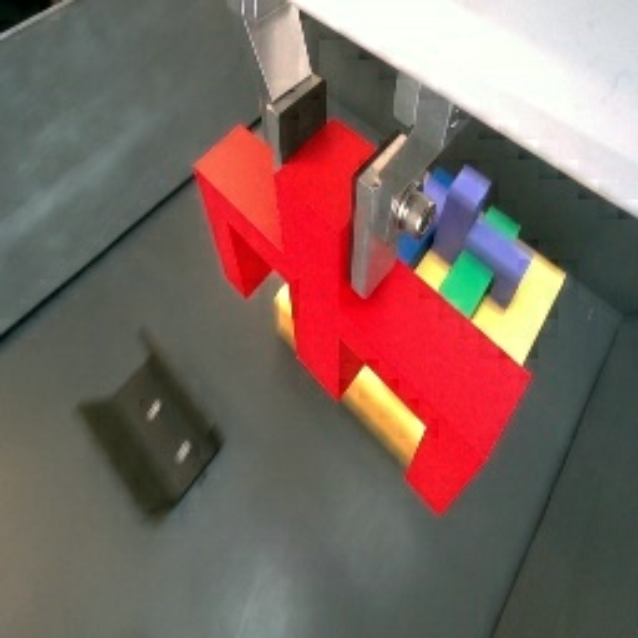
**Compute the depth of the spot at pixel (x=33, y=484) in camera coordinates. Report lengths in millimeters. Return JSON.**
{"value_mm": 390}

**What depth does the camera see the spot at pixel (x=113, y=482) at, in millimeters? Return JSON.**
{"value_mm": 392}

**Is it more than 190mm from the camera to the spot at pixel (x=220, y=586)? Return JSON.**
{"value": true}

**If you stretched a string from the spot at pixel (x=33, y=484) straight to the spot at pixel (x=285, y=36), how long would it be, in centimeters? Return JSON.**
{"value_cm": 43.1}

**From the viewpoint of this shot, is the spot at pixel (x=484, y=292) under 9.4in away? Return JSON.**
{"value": false}

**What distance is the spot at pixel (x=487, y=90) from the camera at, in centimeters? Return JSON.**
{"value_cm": 6.4}

